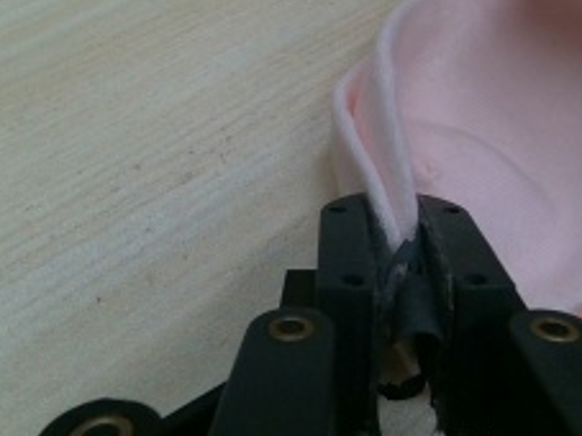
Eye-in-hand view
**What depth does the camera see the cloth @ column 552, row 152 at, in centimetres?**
~12 cm

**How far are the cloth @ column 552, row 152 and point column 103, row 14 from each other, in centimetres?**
~11 cm

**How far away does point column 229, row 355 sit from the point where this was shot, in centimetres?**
~10 cm

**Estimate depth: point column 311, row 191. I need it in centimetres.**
~12 cm

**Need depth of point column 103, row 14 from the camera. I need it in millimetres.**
~135 mm

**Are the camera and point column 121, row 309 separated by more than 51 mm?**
yep

